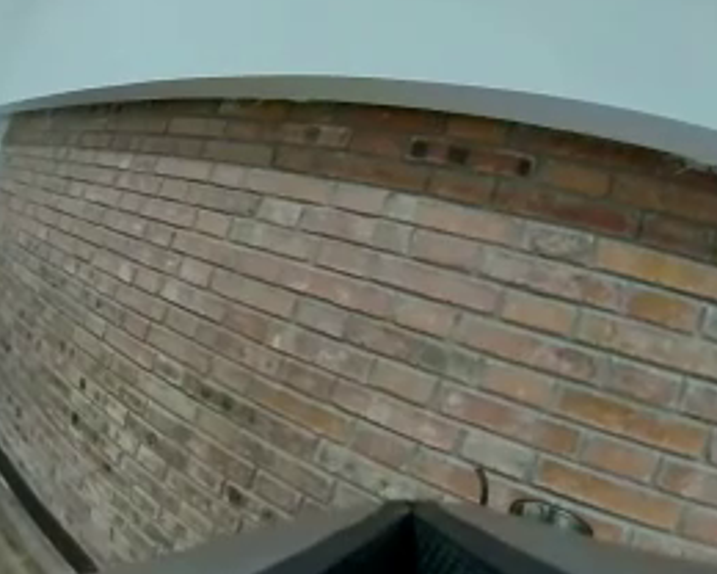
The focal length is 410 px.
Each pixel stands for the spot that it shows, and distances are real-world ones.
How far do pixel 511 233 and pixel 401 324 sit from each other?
0.237 m

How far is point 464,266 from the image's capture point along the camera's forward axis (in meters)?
0.663

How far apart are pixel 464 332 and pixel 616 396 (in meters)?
0.253

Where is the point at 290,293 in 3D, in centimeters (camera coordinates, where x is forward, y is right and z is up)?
(80.6, -13.1, -1.3)

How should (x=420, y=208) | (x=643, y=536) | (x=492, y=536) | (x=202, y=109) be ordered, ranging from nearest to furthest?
(x=492, y=536), (x=643, y=536), (x=420, y=208), (x=202, y=109)

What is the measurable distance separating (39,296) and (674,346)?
5.725 ft

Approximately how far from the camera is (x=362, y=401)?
70.5 cm

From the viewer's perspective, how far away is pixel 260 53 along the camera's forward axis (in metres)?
0.757

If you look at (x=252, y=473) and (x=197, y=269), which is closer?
(x=252, y=473)

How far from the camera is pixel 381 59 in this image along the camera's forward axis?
0.629 metres

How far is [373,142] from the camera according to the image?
30.55 inches

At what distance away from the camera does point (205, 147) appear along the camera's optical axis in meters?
0.988

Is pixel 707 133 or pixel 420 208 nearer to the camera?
pixel 707 133

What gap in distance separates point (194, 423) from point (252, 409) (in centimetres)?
17.2

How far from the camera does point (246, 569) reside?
0.070 metres

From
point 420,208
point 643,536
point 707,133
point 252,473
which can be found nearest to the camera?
point 707,133

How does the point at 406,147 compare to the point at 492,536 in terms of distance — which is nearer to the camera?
the point at 492,536

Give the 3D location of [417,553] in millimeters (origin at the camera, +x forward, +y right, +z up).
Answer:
(95, 14, -69)

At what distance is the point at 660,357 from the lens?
0.507m

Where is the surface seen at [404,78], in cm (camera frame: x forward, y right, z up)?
(60.6, 6.5, 32.2)

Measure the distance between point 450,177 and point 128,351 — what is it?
0.882 m

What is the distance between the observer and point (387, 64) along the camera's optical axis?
62.3 centimetres

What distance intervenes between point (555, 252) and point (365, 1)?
21.53 inches
